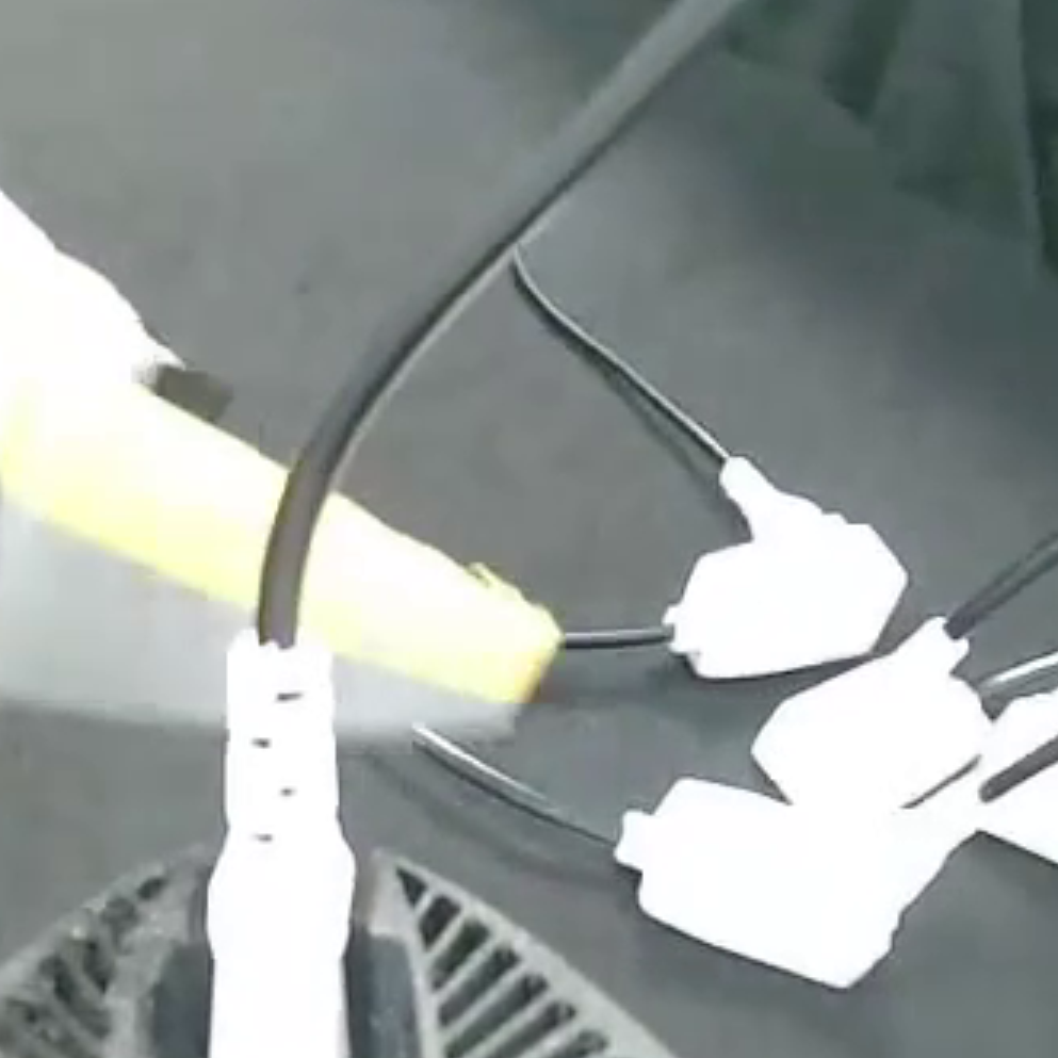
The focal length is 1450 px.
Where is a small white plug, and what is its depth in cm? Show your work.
Position in the image: (807, 592)
Endpoints: (740, 677), (824, 508)
Size in the image = sqrt((824 - 740)**2 + (677 - 508)**2) = 189 px
Actual size ~ 4.9 cm
Depth = focal length * actual size / size in the image = 1450 * 4.9 / 189 = 37.6 cm
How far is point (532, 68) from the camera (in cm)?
50.8
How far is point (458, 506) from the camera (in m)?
0.377
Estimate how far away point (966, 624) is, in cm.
30.3
